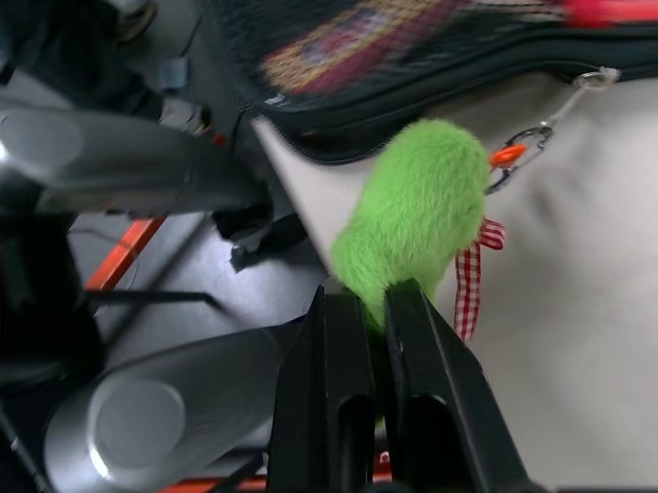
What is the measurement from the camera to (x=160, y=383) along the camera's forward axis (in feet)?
0.901

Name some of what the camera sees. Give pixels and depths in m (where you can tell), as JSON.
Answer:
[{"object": "fuzzy green charm", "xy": [412, 221], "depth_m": 0.086}, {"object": "small metal clasp", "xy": [520, 140]}]

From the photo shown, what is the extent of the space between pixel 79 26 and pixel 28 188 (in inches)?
29.73

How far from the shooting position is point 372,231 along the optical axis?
0.088 meters

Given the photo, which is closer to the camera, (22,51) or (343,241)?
(343,241)

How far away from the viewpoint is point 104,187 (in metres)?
0.352

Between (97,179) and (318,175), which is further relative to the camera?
(97,179)

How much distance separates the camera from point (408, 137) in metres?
0.104

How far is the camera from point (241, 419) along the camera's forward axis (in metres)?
0.315

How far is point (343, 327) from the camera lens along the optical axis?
2.88 inches

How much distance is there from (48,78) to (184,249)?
46.1 cm

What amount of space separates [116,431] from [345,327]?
251mm

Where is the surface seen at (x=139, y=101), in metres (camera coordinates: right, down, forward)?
(-0.425, -0.335, 0.931)

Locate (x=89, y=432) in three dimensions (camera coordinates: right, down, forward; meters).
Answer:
(-0.147, 0.118, 0.253)

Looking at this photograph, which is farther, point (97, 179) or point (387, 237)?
point (97, 179)

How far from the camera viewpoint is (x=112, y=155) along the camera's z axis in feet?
1.141

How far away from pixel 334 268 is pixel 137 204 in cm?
36.7

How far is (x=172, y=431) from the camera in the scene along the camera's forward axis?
10.53 inches
